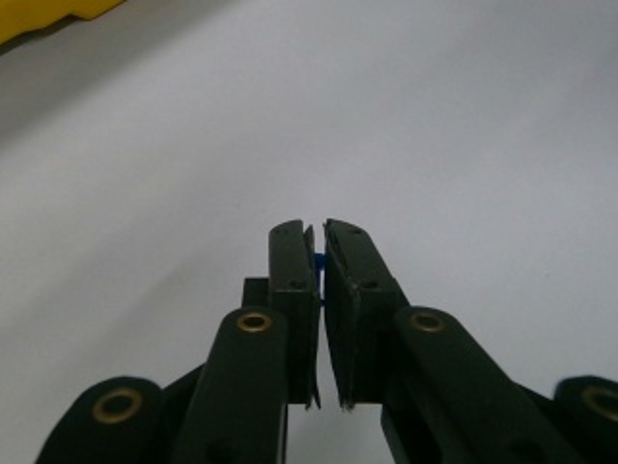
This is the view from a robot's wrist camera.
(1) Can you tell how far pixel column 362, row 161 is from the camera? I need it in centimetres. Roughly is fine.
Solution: 17 cm.
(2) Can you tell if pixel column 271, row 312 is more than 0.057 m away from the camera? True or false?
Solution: True.
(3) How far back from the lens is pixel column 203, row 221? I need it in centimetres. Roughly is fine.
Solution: 15 cm.
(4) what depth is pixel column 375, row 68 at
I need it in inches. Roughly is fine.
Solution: 8 in.
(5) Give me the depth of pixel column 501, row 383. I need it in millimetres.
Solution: 60 mm.
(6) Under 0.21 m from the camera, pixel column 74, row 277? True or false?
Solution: True.
